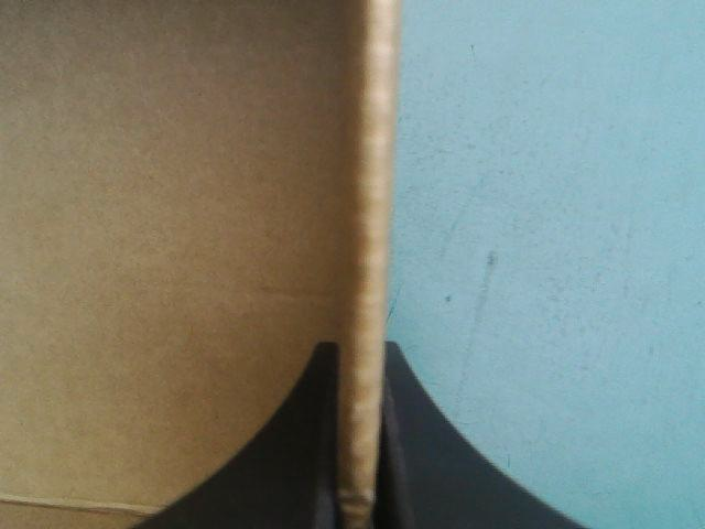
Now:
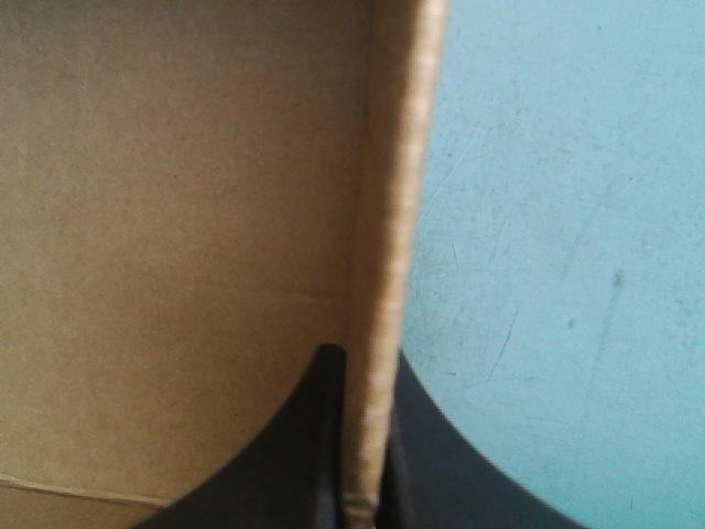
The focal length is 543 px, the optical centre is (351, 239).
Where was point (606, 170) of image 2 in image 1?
[479, 165]
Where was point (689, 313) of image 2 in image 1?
[560, 290]
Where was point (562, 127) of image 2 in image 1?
[439, 130]
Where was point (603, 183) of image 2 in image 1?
[477, 177]
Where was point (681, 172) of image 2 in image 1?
[548, 165]
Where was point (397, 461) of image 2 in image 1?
on the gripper
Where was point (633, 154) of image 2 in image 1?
[504, 151]
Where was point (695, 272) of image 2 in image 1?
[565, 253]
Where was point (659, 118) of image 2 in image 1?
[526, 119]
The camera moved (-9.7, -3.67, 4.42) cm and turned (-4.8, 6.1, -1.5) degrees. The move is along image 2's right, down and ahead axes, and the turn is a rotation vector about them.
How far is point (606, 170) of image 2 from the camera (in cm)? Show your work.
Match in image 1: (479, 165)
Lens distortion: small
Without the rotation = (479, 165) rotated by (4.8, -6.1, 1.5) degrees = (423, 123)
Parallax in x = 423 - 606 = -183 px
Pixels from centre = 423 - 351 = 72 px
Depth = (focal length * move right - pixels from centre * move ahead) / parallax = (543 * (-9.7) - 72 * 4.42) / (-183) = (-5267.1 - 318.24) / (-183) = -5585.34 / (-183) = 30.5 cm
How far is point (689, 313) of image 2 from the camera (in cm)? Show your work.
Match in image 1: (560, 290)
Lens distortion: small
Without the rotation = (560, 290) rotated by (4.8, -6.1, 1.5) degrees = (494, 248)
Parallax in x = 494 - 689 = -195 px
Pixels from centre = 494 - 351 = 143 px
Depth = (focal length * move right - pixels from centre * move ahead) / parallax = (543 * (-9.7) - 143 * 4.42) / (-195) = (-5267.1 - 632.06) / (-195) = -5899.16 / (-195) = 30.3 cm
